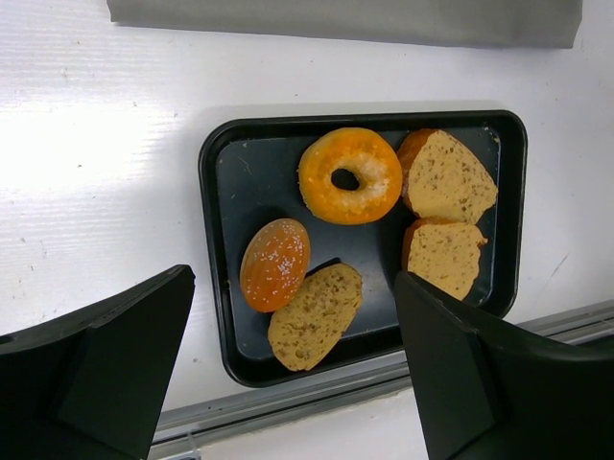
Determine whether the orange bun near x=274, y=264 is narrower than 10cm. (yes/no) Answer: yes
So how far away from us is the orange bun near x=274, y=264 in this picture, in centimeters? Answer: Around 30.3cm.
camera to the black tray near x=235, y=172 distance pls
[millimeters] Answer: The depth is 322mm.
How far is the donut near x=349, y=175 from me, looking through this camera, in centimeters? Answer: It's roughly 35.4cm from the lens.
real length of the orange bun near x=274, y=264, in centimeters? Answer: About 8.3cm.
